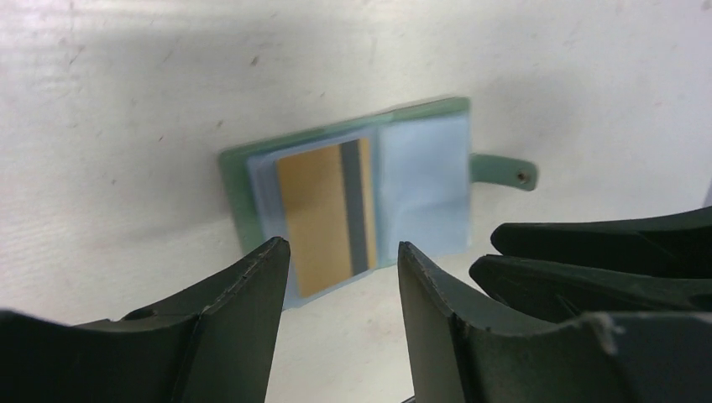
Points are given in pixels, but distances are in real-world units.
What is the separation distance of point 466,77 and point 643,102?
24.3 centimetres

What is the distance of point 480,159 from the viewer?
0.27 metres

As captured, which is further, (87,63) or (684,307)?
(87,63)

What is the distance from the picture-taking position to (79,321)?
0.560ft

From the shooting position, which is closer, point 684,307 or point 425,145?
point 684,307

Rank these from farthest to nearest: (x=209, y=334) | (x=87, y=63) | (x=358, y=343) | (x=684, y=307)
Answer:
(x=358, y=343)
(x=87, y=63)
(x=684, y=307)
(x=209, y=334)

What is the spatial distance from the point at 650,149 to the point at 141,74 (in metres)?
0.48

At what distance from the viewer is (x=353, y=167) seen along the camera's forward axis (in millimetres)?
206

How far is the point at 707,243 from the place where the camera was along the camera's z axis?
144mm

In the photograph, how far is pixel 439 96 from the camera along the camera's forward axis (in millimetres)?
230

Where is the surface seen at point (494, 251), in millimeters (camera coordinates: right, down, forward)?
(122, 39, 314)

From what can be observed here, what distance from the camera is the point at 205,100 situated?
0.543 ft

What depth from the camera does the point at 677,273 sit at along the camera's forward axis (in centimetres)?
15.3

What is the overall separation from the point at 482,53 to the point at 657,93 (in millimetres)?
253

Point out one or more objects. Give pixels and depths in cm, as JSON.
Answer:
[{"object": "tan-gold card", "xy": [315, 214], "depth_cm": 20.1}, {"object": "card holder", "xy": [239, 180], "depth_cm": 18.5}]

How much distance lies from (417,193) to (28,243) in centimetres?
20.4

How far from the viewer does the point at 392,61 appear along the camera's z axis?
205 mm

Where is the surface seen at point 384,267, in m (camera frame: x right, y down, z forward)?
(0.021, 0.042, 0.250)
